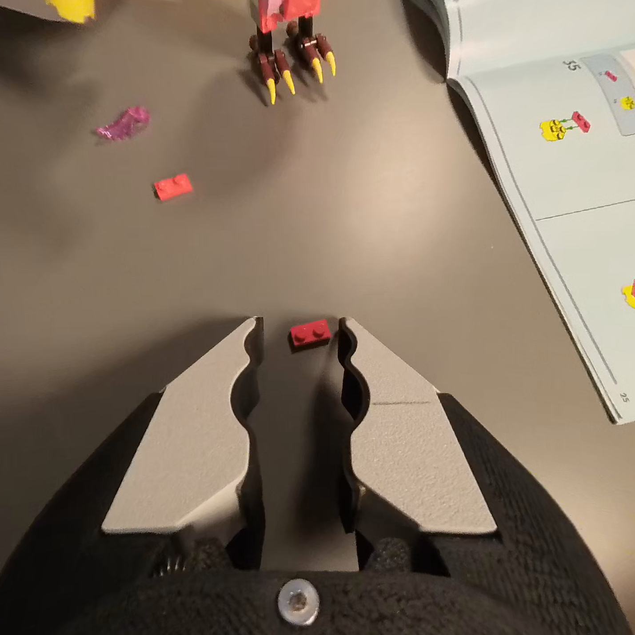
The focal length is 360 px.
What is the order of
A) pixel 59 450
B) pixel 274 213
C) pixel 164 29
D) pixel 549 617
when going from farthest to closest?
pixel 164 29 > pixel 274 213 > pixel 59 450 > pixel 549 617

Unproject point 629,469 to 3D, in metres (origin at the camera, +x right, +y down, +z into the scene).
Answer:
(0.121, 0.060, 0.139)

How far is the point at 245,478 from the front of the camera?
6.9 centimetres

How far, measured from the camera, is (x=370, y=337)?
0.393 ft

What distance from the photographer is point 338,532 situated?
12.4 centimetres

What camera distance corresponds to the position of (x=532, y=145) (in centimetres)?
19.7

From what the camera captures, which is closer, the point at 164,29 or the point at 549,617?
the point at 549,617

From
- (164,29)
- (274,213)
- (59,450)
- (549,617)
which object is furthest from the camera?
(164,29)

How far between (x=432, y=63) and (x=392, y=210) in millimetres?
105

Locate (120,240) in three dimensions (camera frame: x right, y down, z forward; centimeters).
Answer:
(-9.2, -3.5, 16.8)

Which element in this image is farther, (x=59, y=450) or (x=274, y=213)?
(x=274, y=213)

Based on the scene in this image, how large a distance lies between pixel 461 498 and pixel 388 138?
0.184 meters

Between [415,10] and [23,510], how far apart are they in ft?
1.076

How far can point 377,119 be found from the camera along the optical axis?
0.671 ft

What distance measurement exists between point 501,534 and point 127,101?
0.247 metres

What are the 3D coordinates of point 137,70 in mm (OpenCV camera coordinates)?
(-101, -135, 210)

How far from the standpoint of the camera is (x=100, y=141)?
0.623ft

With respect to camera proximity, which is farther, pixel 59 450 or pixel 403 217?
pixel 403 217

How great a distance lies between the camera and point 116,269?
162 mm

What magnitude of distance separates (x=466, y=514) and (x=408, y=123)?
0.649ft

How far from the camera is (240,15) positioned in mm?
231

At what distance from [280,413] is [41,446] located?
0.094 metres

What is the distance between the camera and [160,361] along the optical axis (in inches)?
5.76
